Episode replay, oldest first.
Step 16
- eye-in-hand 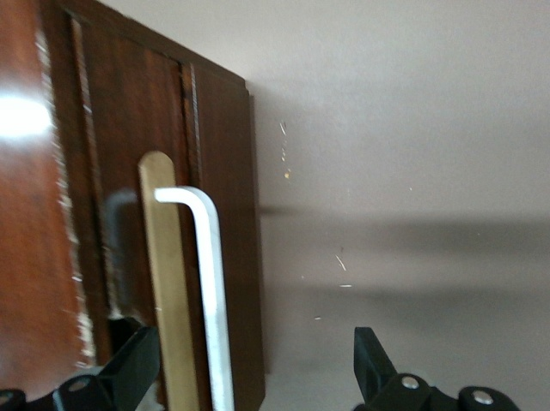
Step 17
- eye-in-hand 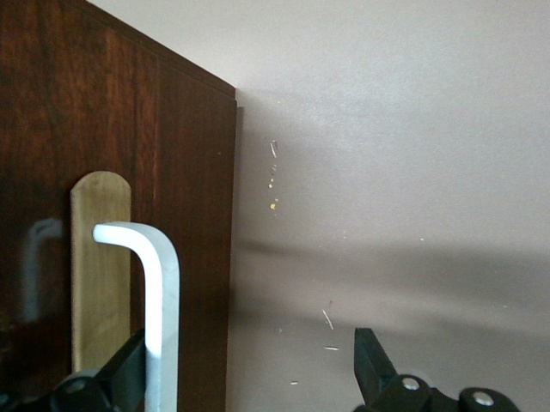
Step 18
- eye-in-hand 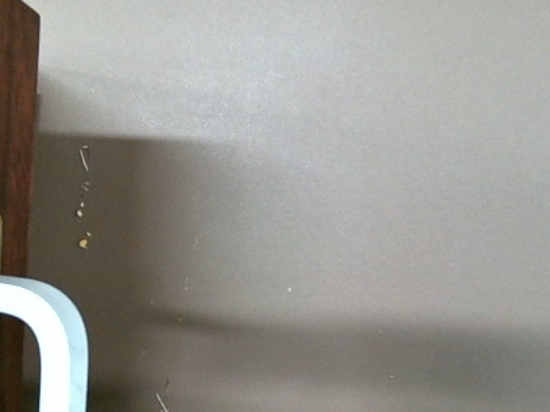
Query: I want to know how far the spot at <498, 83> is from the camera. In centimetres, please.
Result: 26.5
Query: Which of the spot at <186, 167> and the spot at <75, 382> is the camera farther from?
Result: spot at <186, 167>
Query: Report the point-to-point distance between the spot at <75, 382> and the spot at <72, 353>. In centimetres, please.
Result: 0.8
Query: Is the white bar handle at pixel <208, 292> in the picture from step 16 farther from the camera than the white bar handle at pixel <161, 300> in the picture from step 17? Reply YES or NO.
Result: YES.
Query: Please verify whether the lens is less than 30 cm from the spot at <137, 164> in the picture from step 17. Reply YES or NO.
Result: YES.
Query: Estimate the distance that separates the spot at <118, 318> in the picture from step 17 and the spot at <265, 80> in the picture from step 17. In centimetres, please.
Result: 19.9
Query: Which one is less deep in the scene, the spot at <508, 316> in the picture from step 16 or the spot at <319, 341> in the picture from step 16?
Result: spot at <508, 316> in the picture from step 16
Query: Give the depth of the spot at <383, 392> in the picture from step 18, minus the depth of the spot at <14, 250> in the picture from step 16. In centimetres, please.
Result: 11.3
